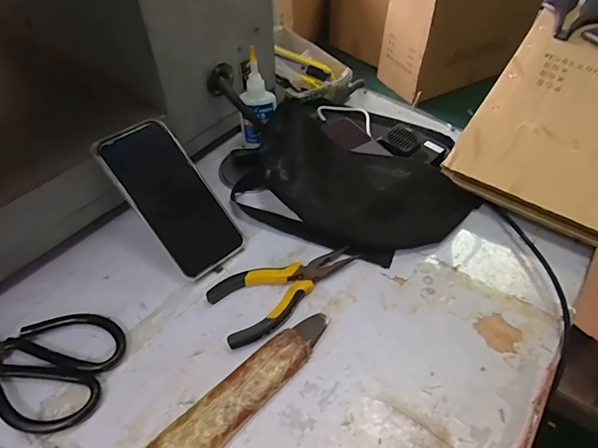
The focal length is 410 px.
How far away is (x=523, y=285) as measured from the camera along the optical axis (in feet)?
1.397

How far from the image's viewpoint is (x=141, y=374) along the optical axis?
370 millimetres

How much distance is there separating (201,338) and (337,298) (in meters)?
0.138

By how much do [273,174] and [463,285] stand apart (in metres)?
0.243

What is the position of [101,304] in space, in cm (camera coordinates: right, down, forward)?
(-19.4, 8.0, 41.5)

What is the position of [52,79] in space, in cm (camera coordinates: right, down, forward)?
(-28.5, -16.8, 49.6)

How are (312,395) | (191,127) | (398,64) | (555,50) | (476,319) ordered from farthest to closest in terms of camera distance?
(398,64)
(555,50)
(191,127)
(476,319)
(312,395)

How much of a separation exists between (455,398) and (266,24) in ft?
1.582

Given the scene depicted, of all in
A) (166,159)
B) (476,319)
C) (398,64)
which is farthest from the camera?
(398,64)

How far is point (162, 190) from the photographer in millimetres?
435

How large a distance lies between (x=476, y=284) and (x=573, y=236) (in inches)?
5.44

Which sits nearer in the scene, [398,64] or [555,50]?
[555,50]

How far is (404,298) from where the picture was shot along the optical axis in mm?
415

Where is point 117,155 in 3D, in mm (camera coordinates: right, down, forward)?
(-179, -68, 421)

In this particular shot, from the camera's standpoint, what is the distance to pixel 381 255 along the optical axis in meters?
0.444

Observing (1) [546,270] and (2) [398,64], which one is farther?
(2) [398,64]

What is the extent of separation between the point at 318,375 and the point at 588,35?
0.902 m

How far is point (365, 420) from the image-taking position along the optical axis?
340mm

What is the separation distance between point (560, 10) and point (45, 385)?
3.532 ft

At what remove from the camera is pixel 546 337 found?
15.21 inches

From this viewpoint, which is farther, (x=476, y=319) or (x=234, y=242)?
(x=234, y=242)

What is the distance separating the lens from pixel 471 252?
0.452m

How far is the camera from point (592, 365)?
1.035 metres
